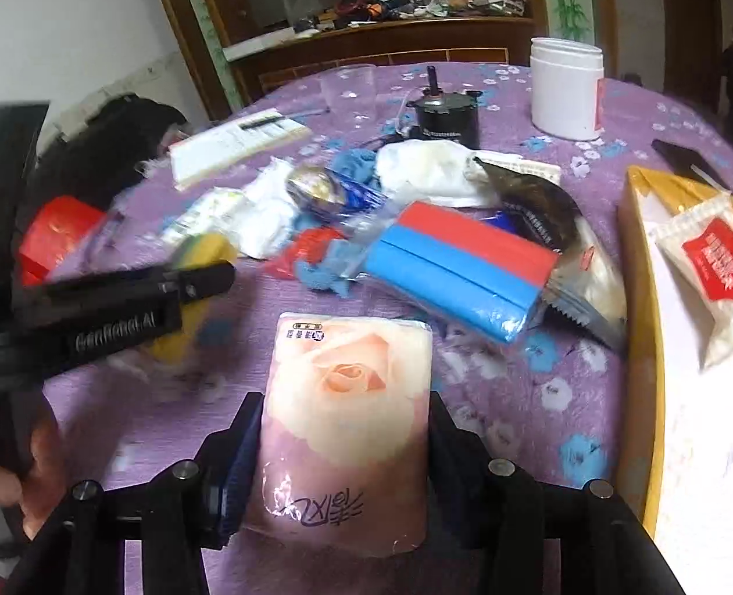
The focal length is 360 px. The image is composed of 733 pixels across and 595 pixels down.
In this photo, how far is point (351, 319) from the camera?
118 millimetres

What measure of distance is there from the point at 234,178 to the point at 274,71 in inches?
46.39

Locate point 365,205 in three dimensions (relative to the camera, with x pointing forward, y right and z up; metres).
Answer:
(0.203, 0.000, 0.053)

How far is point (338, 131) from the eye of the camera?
0.413 m

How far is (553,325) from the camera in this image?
170mm

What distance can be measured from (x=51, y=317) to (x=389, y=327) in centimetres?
11.0

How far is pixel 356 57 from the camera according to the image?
107.7 cm

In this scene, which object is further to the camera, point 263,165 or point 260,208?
point 263,165

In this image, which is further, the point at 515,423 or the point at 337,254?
the point at 337,254

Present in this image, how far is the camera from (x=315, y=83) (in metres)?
0.658

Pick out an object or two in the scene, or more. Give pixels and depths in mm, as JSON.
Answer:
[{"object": "box", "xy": [636, 315], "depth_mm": 140}]

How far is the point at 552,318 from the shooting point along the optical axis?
6.81 inches

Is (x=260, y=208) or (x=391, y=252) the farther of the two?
(x=260, y=208)

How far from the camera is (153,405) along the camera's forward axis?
6.91 inches

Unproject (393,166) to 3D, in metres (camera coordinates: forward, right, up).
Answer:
(0.253, 0.021, 0.097)

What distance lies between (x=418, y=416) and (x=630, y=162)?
14.30 inches

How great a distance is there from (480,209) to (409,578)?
23.2 centimetres

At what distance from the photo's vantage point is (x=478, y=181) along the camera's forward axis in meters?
0.239
